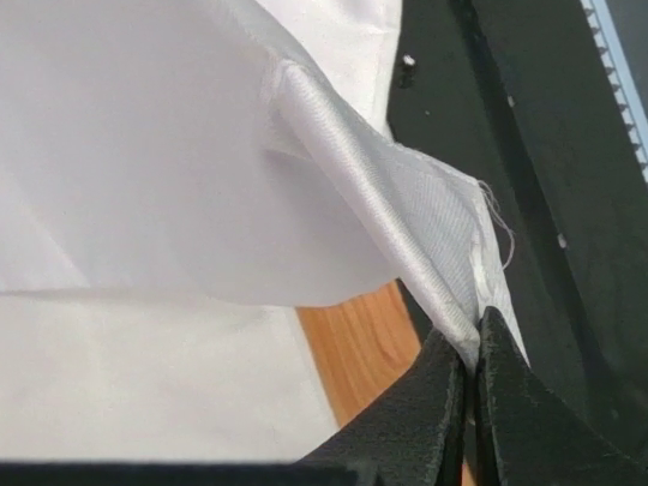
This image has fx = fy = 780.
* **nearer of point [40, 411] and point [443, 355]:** point [443, 355]
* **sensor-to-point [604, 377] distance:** 39.2 cm
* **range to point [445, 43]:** 38.9 cm
